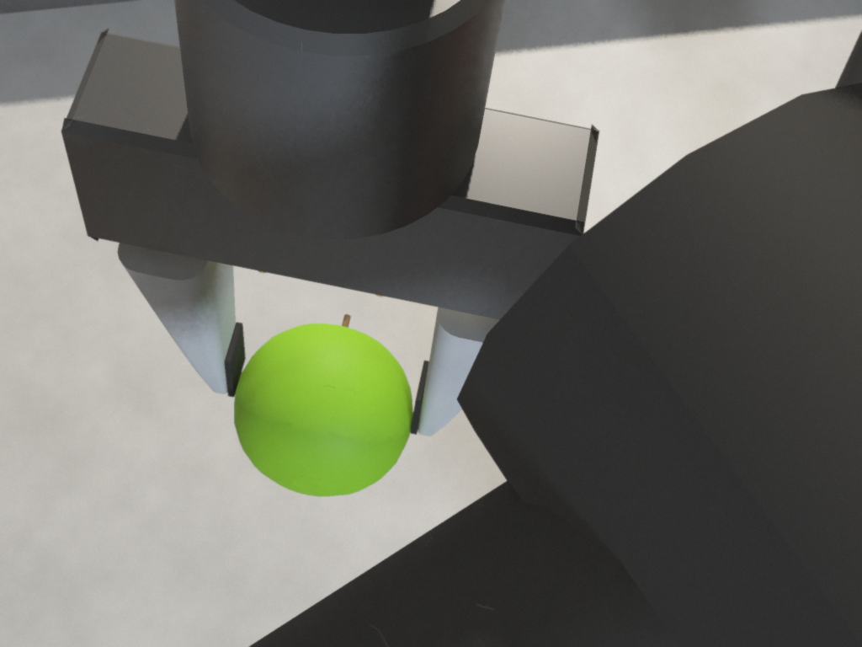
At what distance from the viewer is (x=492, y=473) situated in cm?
83.5

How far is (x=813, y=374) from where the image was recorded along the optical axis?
20.3cm

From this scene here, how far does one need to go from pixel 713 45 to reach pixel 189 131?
70.7 centimetres

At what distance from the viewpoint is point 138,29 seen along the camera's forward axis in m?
0.978

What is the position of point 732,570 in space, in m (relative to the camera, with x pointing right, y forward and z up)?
(0.046, 0.206, -0.038)

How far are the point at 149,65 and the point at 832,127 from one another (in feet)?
0.629

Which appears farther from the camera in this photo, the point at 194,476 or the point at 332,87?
the point at 194,476

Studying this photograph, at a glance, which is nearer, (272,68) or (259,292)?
(272,68)

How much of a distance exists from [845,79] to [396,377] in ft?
0.955

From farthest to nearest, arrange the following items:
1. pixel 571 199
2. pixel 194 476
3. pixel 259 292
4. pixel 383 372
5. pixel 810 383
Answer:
pixel 259 292, pixel 194 476, pixel 383 372, pixel 571 199, pixel 810 383

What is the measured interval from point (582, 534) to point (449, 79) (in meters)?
0.106

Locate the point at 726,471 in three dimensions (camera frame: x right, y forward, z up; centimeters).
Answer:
(4.5, 20.6, -2.2)

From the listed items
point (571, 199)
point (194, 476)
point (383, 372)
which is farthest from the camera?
point (194, 476)

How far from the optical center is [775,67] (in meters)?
0.970

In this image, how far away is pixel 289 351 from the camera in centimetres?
45.7

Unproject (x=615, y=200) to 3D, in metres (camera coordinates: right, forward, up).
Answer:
(0.125, 0.920, 0.083)

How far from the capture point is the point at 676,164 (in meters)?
0.217

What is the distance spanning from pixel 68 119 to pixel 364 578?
0.147 m

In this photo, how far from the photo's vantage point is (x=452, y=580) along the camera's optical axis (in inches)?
9.52

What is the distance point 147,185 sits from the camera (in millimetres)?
354

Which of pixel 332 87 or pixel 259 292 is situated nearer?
pixel 332 87

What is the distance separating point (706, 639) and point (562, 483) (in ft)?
0.118

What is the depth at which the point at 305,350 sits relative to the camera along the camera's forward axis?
1.492ft
